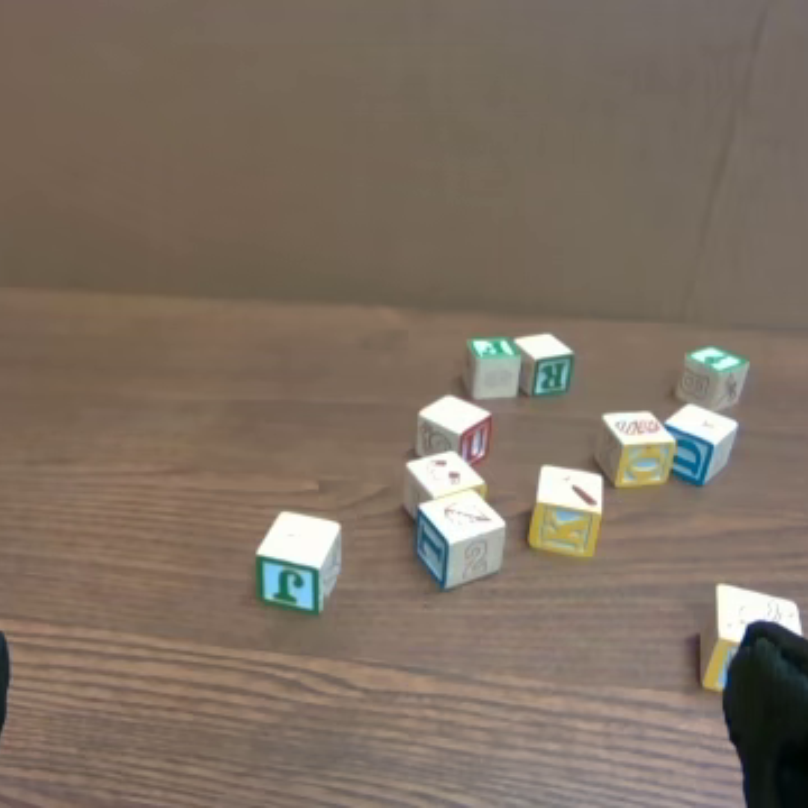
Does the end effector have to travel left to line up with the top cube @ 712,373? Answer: nope
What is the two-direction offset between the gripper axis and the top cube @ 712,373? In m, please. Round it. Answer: Right: 0.23 metres and down: 0.11 metres.
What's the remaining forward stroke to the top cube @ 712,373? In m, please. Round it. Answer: Roughly 0.35 metres.
